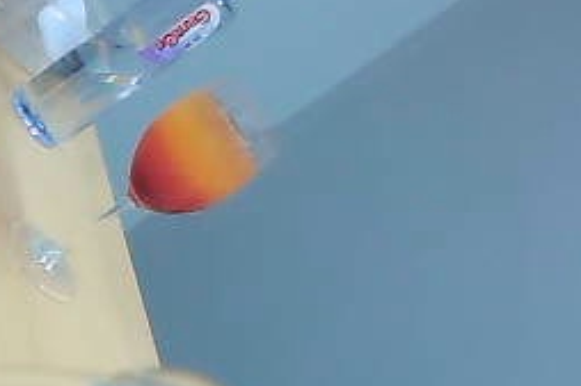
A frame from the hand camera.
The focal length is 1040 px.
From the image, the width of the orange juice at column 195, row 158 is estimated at 9 cm.
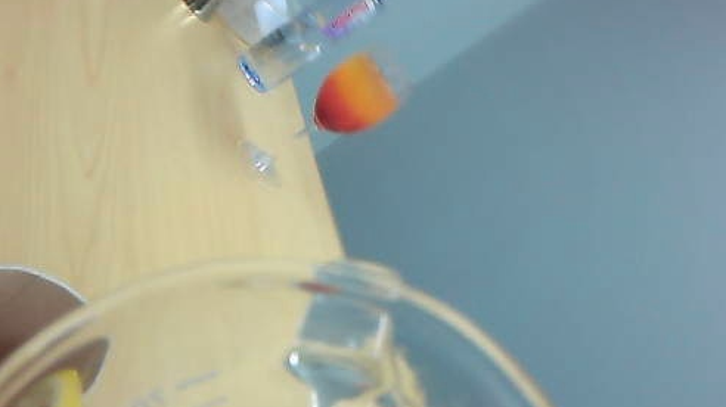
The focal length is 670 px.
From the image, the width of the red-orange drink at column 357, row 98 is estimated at 9 cm.
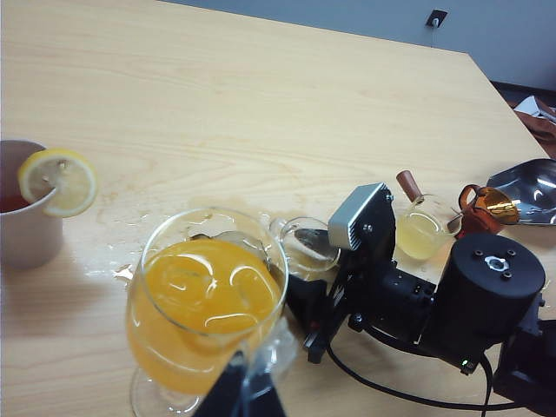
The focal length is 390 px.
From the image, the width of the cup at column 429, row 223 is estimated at 8 cm.
